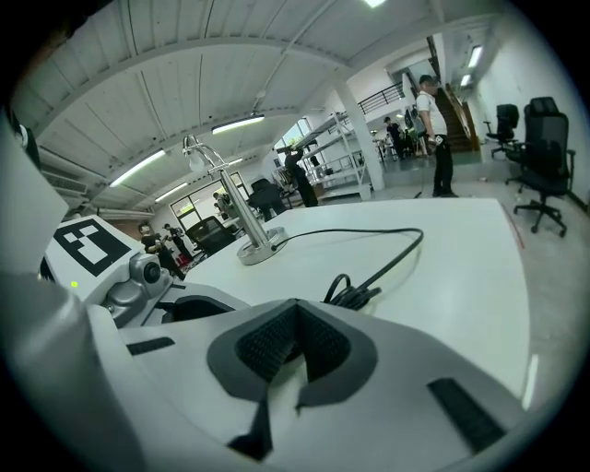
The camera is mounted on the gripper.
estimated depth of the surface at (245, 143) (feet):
13
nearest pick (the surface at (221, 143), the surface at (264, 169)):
surface at (221, 143)
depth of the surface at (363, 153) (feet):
9
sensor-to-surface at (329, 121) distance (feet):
8
